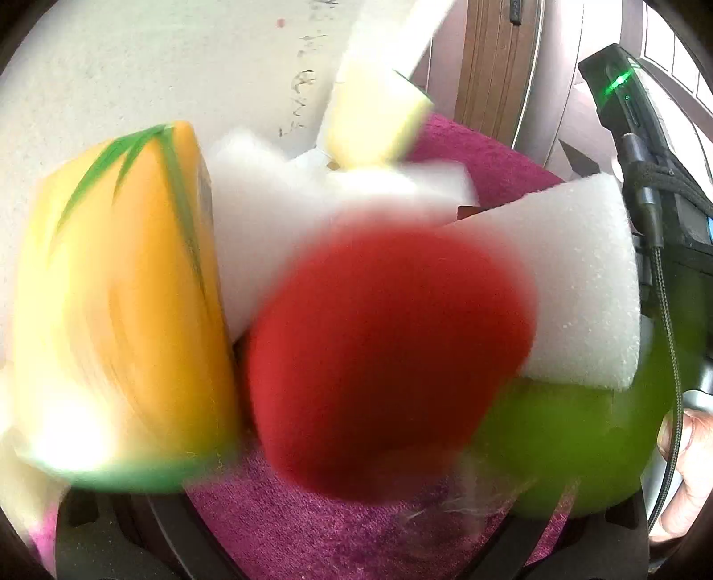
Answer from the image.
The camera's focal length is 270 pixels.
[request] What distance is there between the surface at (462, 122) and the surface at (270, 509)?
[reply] around 53.3 centimeters
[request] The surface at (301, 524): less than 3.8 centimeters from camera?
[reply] no
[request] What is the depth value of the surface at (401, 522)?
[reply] around 7.3 centimeters
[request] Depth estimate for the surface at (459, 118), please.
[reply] around 38.2 centimeters
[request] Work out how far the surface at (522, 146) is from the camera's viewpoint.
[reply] around 41.6 centimeters
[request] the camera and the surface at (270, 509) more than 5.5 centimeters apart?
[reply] yes
